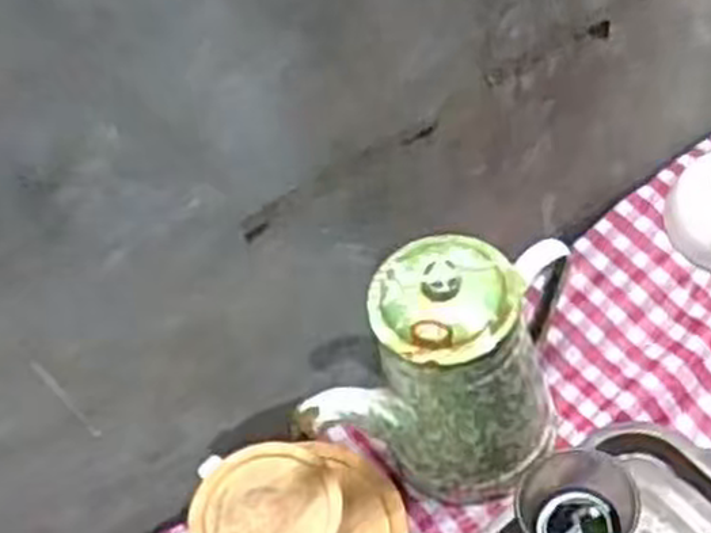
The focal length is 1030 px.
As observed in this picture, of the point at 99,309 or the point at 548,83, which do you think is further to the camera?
the point at 548,83

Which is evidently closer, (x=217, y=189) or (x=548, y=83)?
(x=217, y=189)

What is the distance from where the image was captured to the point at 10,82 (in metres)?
0.52

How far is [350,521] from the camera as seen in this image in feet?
2.47

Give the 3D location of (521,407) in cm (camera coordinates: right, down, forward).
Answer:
(11.8, 10.0, 72.0)

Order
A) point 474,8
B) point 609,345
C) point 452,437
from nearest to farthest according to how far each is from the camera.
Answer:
point 474,8 → point 452,437 → point 609,345

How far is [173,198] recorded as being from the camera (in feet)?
2.04

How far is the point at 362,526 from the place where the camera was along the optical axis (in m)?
0.75

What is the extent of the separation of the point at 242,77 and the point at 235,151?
5.0 centimetres

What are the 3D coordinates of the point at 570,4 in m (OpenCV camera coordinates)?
(0.146, -0.177, 0.696)

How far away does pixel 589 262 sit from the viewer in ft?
2.83

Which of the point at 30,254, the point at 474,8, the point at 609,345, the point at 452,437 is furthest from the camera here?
the point at 609,345

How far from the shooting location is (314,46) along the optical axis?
600mm

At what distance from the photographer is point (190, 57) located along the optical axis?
56.3 cm

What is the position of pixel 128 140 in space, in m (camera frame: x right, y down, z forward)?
(-0.119, -0.066, 0.576)

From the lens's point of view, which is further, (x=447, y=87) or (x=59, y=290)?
(x=447, y=87)

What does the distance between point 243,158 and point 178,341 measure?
0.15m

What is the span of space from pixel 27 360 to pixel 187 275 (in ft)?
0.35

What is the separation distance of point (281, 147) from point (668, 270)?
367mm

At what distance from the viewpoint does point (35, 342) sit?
0.64m

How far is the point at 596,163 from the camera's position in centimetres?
84.8

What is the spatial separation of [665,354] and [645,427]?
7.1 centimetres

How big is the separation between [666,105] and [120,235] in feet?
1.53
